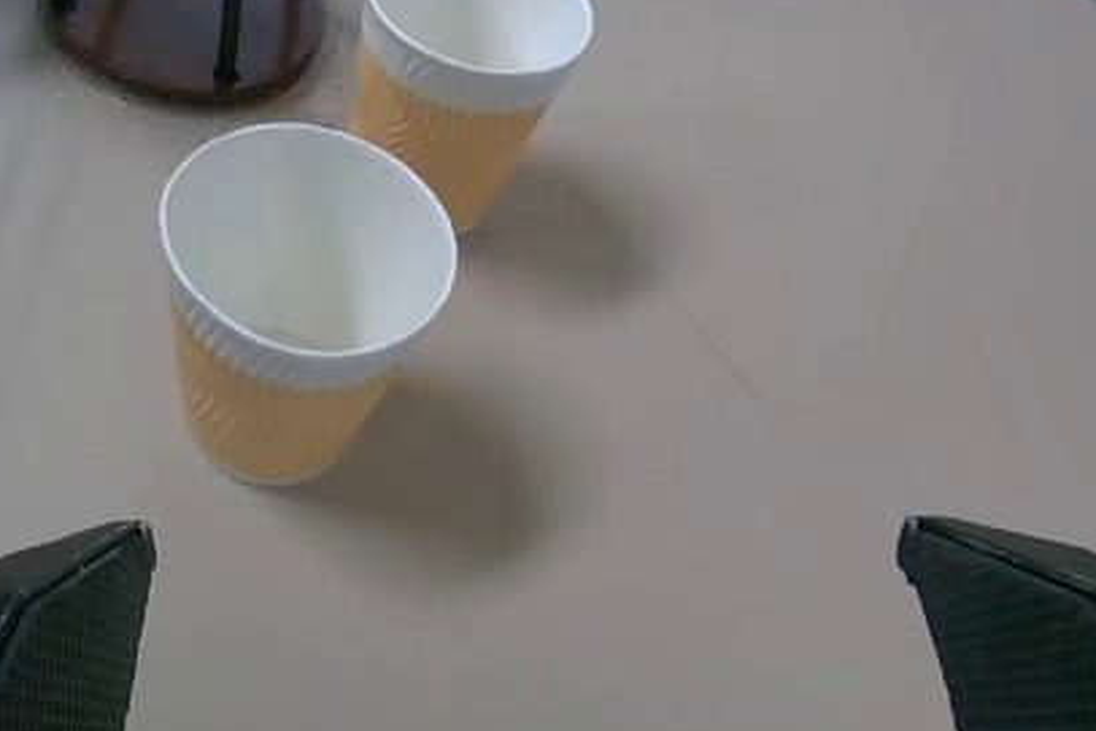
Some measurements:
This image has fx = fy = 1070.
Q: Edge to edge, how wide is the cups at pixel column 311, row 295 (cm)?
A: 7.0 cm
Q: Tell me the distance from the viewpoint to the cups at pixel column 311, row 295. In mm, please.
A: 330 mm
